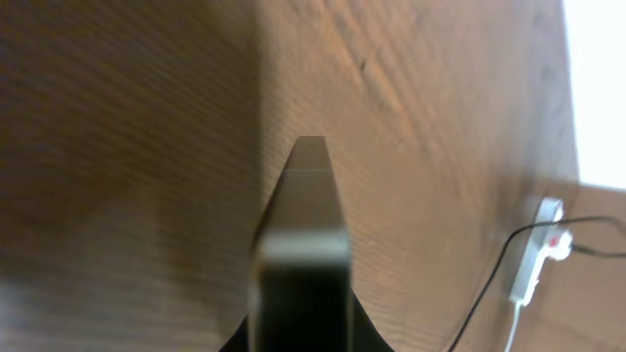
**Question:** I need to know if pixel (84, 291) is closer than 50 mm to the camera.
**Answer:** nope

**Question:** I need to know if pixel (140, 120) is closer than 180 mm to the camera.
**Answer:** yep

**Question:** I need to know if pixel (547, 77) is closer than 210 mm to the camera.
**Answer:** nope

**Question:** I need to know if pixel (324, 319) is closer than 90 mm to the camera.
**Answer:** yep

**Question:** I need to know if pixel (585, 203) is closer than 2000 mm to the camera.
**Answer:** yep

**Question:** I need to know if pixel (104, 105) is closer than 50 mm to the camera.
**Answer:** nope

